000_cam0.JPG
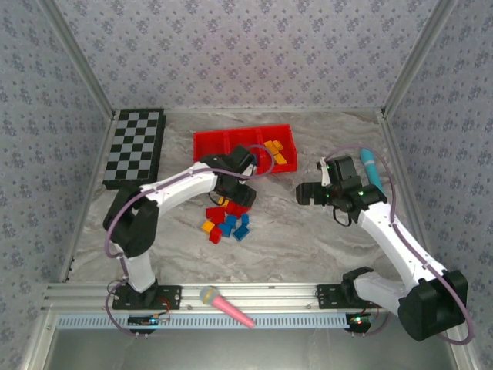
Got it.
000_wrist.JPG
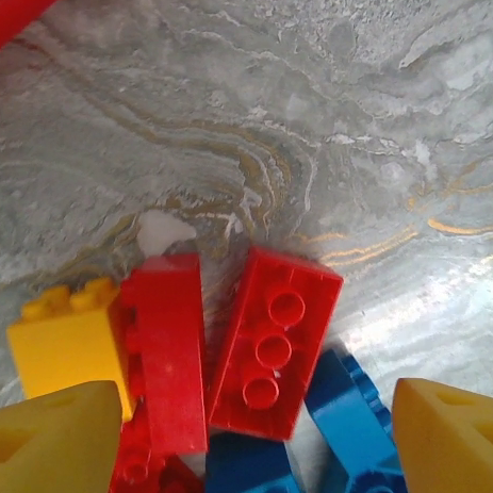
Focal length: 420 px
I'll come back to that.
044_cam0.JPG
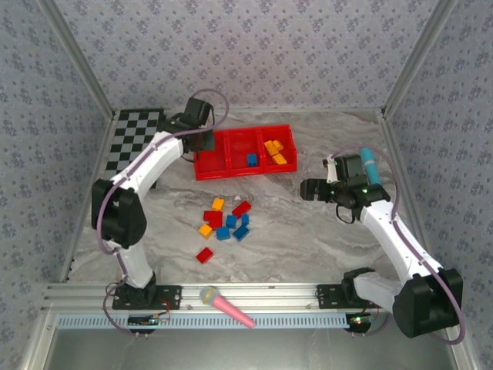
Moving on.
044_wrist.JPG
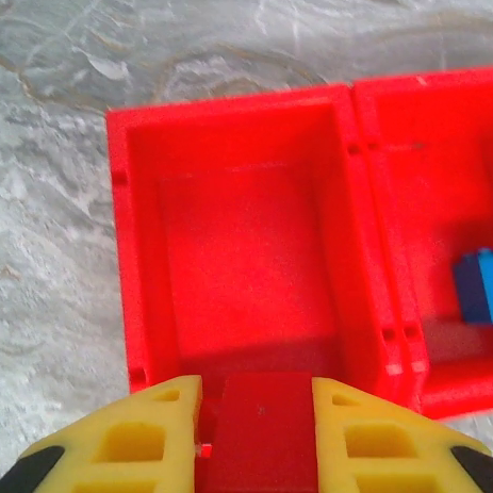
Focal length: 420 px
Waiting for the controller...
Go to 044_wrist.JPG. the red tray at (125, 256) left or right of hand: Left.
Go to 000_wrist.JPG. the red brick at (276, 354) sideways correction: 0.8 cm right.
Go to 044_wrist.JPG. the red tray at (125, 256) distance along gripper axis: 9.8 cm.
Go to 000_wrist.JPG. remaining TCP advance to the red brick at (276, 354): 4.8 cm.
